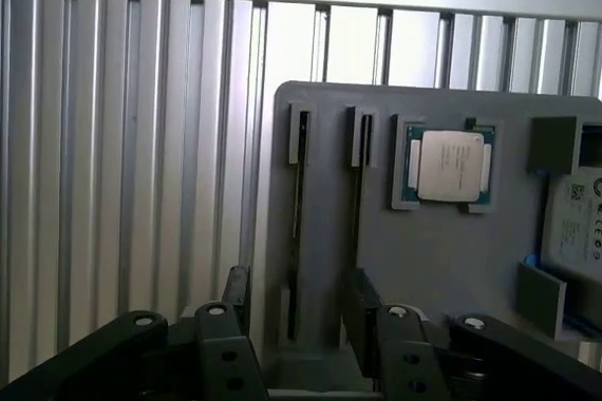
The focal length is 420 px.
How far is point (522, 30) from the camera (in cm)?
26.3
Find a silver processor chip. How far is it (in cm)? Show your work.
Location: (452, 154)
Opposite edges: (448, 200), (453, 131)
Apparent size = sqrt((453 - 448)^2 + (200 - 131)^2) = 69 px
True size: about 4.2 cm
Depth = focal length * true size / apparent size = 420 * 4.2 / 69 = 25.6 cm
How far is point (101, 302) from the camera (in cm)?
27.2
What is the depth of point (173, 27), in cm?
26.3
